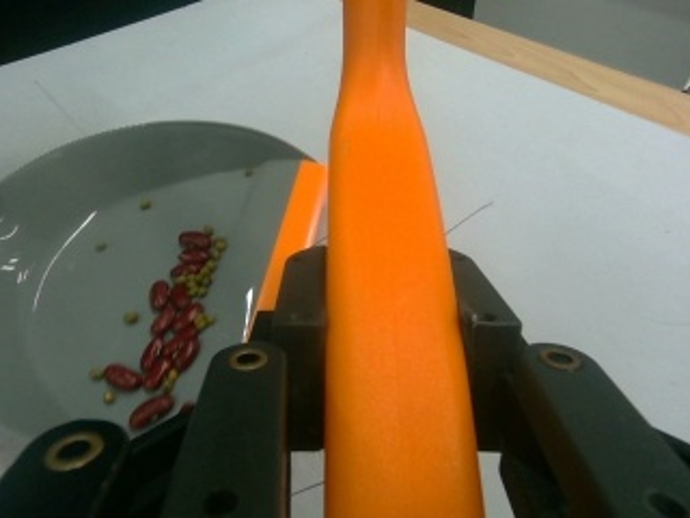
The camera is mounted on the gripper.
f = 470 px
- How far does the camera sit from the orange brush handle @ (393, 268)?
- The orange brush handle @ (393, 268) has a depth from the camera of 0.085 m.
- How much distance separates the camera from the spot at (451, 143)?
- Along the camera's viewing axis, the spot at (451, 143) is 0.318 m out.
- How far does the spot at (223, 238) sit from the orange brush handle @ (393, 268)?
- The orange brush handle @ (393, 268) and the spot at (223, 238) sit about 0.179 m from each other.
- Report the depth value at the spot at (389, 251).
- From the lens, the spot at (389, 251) is about 0.087 m away.
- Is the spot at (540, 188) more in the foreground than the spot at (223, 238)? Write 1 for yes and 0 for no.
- 0
